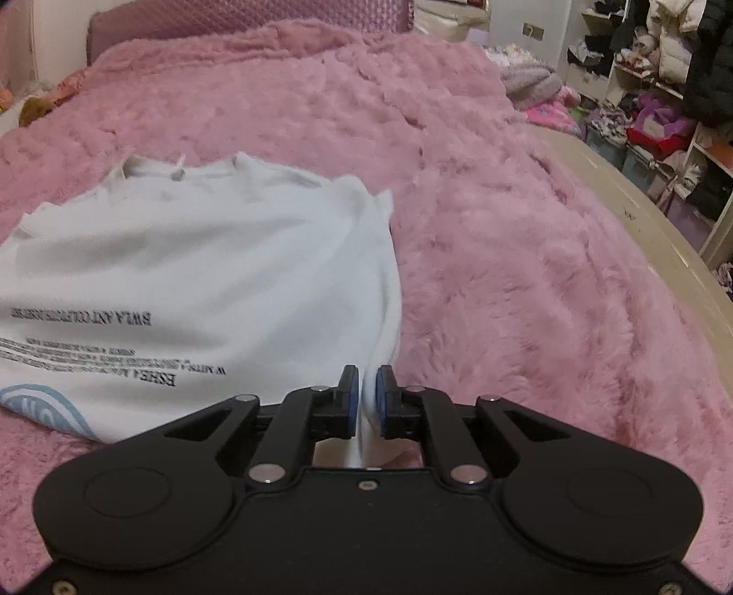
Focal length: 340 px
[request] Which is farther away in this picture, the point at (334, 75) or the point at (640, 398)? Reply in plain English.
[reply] The point at (334, 75).
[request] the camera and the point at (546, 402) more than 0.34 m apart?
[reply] no
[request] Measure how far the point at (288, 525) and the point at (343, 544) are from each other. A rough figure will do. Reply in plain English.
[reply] The distance is about 0.01 m.
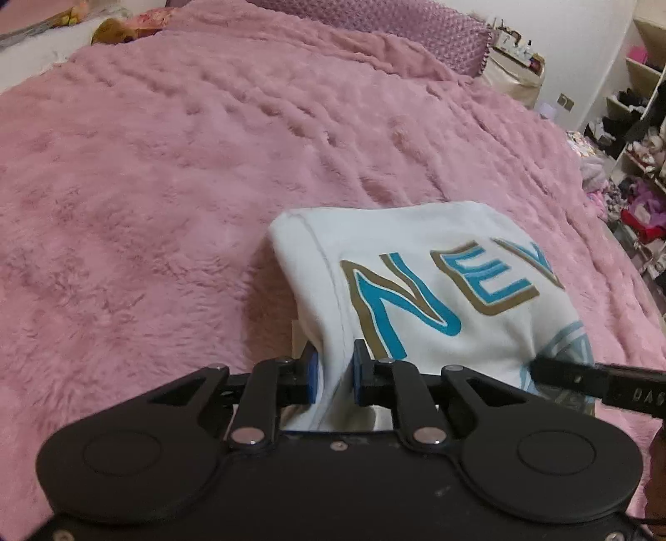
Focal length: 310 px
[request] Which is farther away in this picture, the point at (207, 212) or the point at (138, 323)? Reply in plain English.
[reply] The point at (207, 212).
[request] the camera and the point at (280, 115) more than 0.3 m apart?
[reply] yes
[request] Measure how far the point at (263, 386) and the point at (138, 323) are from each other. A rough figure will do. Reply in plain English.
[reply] The distance is about 0.16 m.
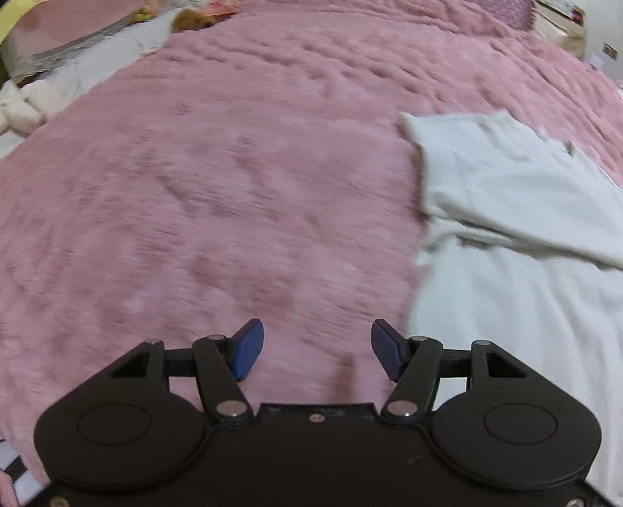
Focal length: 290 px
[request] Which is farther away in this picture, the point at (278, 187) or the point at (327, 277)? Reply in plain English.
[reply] The point at (278, 187).
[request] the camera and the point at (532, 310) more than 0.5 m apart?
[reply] no
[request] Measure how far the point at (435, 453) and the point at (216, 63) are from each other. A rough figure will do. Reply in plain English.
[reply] The distance is about 0.74 m.
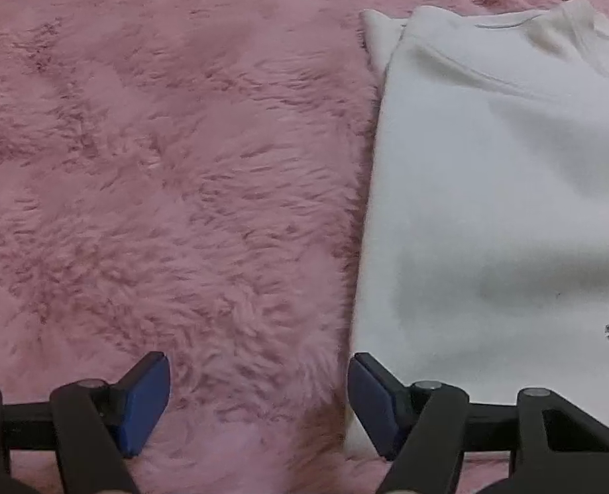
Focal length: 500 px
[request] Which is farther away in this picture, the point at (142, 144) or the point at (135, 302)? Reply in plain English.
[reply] The point at (142, 144).
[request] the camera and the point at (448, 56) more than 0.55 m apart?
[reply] no
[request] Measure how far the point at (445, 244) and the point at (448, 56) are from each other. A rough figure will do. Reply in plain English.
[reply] The distance is about 0.13 m.
